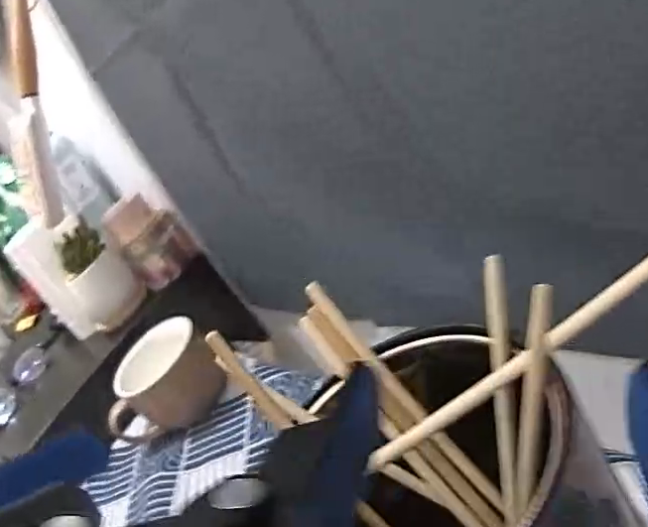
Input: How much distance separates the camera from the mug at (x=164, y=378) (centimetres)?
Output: The depth is 52.0 cm.
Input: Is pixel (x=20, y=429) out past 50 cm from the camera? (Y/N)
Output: Y
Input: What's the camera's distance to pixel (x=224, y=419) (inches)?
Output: Roughly 21.2 in from the viewpoint.
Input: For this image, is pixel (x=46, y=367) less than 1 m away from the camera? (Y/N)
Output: Y
